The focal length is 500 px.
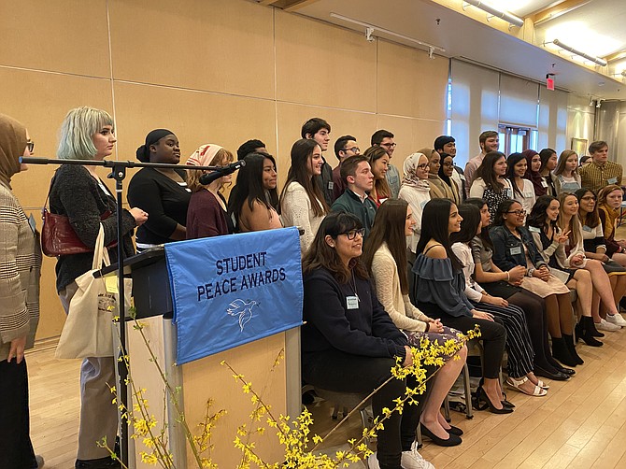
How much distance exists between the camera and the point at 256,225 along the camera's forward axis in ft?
8.14

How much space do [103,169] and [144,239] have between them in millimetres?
1448

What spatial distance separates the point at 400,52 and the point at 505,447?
5.40 m

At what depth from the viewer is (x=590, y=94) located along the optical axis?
37.9ft

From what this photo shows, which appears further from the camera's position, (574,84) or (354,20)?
(574,84)

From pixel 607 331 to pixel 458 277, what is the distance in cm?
218

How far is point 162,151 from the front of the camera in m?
2.68

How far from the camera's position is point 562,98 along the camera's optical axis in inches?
427

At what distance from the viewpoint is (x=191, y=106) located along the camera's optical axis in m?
4.43

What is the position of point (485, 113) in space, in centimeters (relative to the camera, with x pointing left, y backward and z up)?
(-291, -840, 204)

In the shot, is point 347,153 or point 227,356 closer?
point 227,356

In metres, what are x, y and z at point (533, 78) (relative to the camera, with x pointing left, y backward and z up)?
(-4.14, -9.33, 2.93)

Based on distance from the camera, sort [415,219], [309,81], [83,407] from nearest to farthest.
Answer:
[83,407]
[415,219]
[309,81]

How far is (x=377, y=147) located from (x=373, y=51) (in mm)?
3075

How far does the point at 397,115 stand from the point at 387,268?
180 inches

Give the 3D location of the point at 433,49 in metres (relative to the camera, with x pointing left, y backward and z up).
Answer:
(-1.66, -6.87, 2.55)

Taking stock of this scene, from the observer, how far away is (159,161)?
2.72 meters

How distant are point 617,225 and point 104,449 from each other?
5465 mm

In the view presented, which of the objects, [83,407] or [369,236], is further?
[369,236]

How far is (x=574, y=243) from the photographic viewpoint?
424cm

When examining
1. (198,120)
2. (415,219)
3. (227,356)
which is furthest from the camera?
(198,120)

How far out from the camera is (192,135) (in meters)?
4.46

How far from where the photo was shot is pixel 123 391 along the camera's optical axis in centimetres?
161
